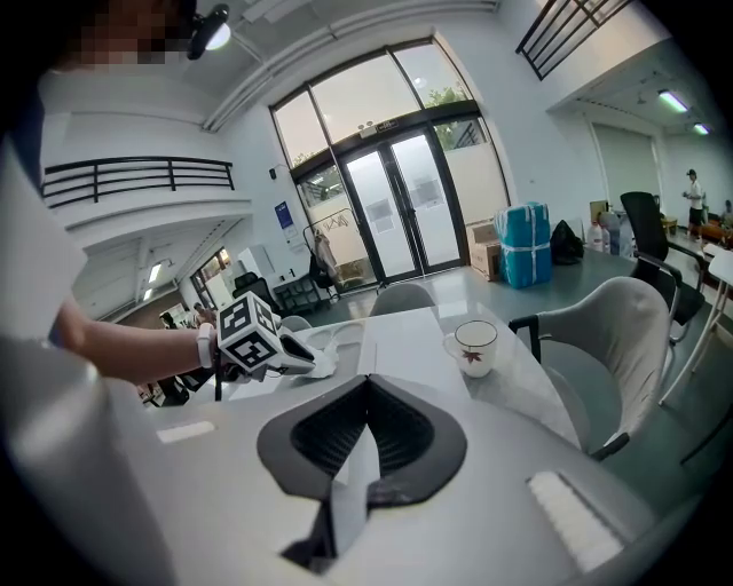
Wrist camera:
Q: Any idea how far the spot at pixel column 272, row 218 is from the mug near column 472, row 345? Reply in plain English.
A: Straight-line distance, the spot at pixel column 272, row 218 to the mug near column 472, row 345: 3.58 meters.
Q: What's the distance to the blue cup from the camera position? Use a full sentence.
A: I can't tell, because I don't see any blue cup.
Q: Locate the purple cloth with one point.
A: No purple cloth in view, so I can't say.
